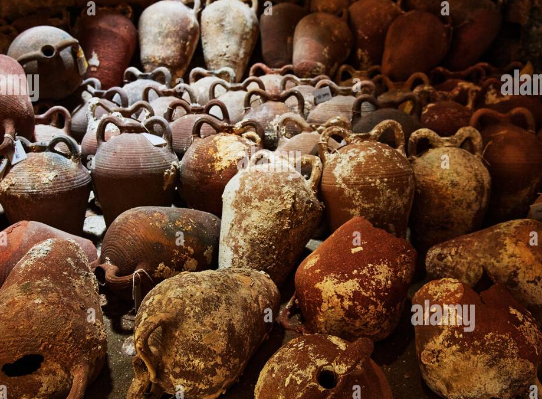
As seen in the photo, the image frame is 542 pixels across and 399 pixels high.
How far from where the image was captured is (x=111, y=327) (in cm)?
261

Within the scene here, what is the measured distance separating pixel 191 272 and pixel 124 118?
1.63m

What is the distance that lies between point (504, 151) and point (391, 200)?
0.96 m

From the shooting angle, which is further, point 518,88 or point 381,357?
point 518,88

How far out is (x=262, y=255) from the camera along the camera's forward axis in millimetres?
2637

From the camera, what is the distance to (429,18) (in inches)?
182

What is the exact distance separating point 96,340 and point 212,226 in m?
0.90

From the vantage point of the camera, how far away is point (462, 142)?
3176 millimetres

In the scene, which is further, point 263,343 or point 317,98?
point 317,98

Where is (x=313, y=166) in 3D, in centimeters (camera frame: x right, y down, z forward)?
(25, -19, 292)

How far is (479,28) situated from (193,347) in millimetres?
4279

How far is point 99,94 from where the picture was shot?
13.8ft

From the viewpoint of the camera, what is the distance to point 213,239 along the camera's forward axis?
2.78 m

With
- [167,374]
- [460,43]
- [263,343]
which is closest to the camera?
[167,374]

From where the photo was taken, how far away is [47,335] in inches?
78.0

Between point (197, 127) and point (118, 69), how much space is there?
1759 millimetres

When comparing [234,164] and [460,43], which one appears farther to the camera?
[460,43]

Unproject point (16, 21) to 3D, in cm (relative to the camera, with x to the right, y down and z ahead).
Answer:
(-241, -168, 471)

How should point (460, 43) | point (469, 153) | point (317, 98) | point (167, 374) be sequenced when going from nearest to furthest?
1. point (167, 374)
2. point (469, 153)
3. point (317, 98)
4. point (460, 43)

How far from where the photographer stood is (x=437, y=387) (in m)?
2.11

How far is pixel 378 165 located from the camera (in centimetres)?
276

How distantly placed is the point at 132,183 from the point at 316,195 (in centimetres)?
114

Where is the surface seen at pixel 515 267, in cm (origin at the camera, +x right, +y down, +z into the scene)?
(116, 32, 239)
